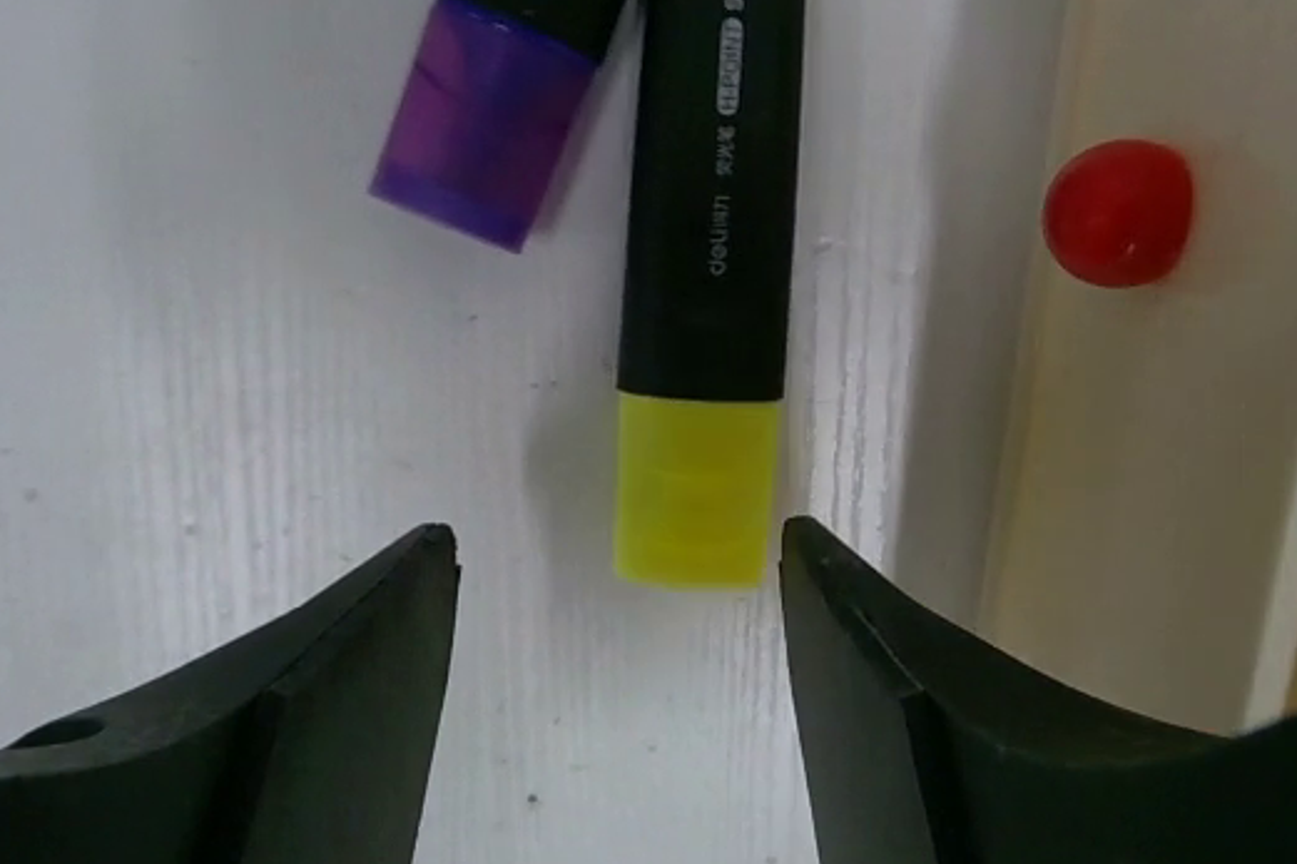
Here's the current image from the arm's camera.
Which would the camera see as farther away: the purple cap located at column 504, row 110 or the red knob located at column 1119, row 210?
the purple cap
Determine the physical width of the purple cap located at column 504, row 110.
25 millimeters
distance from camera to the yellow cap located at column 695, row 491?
157 millimeters
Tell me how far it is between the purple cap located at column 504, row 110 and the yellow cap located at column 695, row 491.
65 millimeters
